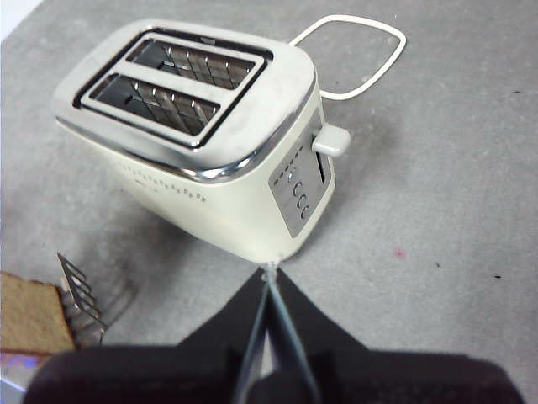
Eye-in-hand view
Give the pixel coordinates of the toaster. Write "n/a" for anything that's not in the picture.
(210, 143)
Is a button in the frame?
yes
